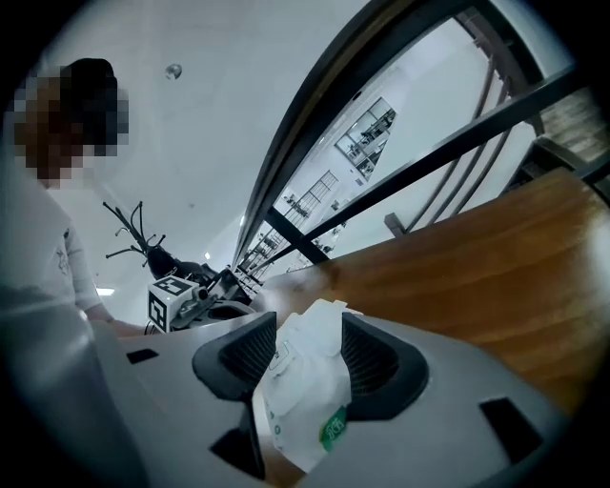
Quick one: depth of the spot at x=378, y=295?
a) 23.9 cm b) 16.2 cm
b
Quick one: depth of the spot at x=270, y=290?
a) 36.3 cm b) 22.8 cm c) 14.3 cm d) 57.9 cm
d
Quick one: depth of the spot at x=213, y=204?
a) 209.4 cm b) 394.2 cm
b
Quick one: depth of the spot at x=192, y=244?
a) 214.8 cm b) 390.7 cm c) 118.1 cm d) 65.0 cm
b
Quick one: depth of the spot at x=362, y=257?
a) 17.3 cm b) 12.1 cm c) 24.7 cm d) 35.2 cm
c
Quick one: depth of the spot at x=400, y=145?
a) 19.3 cm b) 116.5 cm c) 64.0 cm d) 35.1 cm
b
How far does the spot at x=254, y=254 lie from the point of view of this shot?
a) 260.3 cm b) 530.5 cm
b
How far would I have to move to get from the spot at x=400, y=145 to the spot at x=378, y=295 in a straight line?
a) 340.0 cm b) 172.0 cm
b
